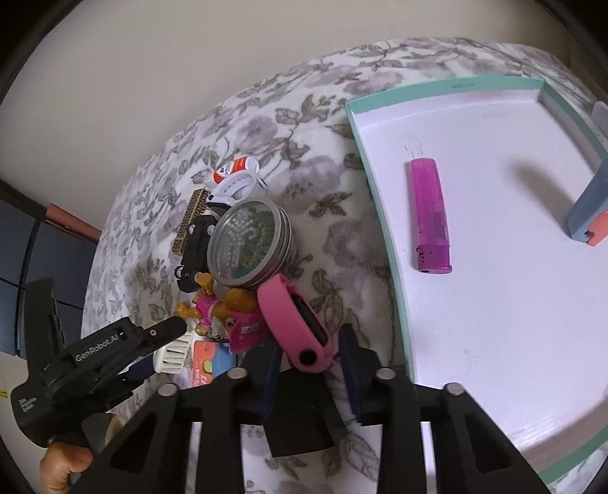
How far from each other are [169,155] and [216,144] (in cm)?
19.8

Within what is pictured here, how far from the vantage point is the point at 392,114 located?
161 millimetres

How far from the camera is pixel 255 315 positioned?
0.466 feet

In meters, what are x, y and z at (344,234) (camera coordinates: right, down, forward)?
(0.025, -0.023, 0.158)

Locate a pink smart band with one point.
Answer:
[293, 319]

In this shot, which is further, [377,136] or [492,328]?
[377,136]

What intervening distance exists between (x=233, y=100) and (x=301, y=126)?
24.2cm

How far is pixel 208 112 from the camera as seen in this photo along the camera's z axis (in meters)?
0.375

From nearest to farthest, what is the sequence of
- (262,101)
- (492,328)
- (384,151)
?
(492,328)
(384,151)
(262,101)

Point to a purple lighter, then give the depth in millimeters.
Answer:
[429, 216], 124 millimeters

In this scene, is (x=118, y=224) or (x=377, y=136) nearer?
(x=377, y=136)

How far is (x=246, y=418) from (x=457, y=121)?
23.5 centimetres

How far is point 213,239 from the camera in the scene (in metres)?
0.171

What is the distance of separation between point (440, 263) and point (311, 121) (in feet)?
0.633

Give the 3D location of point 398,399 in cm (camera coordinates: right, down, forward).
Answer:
(2.7, 4.0, 6.0)

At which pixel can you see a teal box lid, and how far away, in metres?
[379,212], 0.124 metres

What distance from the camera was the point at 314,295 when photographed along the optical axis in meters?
0.155

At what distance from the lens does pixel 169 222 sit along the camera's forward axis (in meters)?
0.284

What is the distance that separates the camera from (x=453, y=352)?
4.08 inches

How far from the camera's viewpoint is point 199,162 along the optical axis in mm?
300
